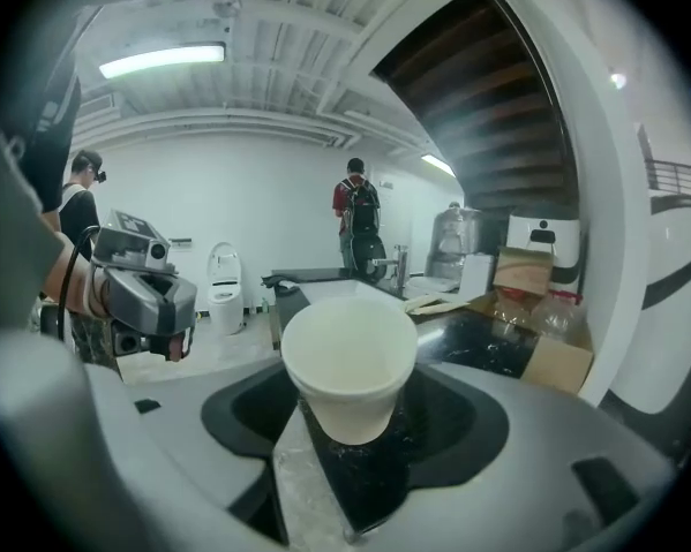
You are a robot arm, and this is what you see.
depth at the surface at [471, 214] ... 4.1 ft.
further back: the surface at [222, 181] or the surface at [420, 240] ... The surface at [420, 240].
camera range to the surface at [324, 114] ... 5.3 ft.
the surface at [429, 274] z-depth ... 5.2 ft.
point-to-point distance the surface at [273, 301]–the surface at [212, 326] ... 2.9 ft.
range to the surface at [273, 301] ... 7.9 ft.
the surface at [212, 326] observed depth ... 6.0 ft.
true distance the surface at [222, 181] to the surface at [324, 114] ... 5.0 ft.
